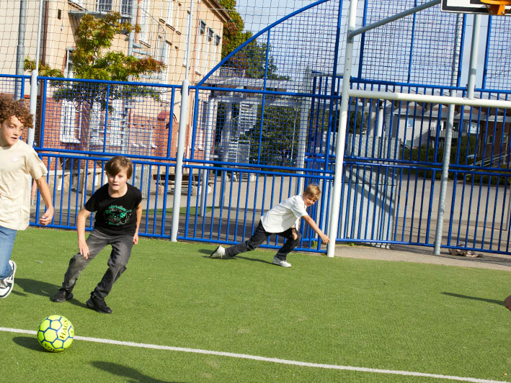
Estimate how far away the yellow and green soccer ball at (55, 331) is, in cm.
444.5
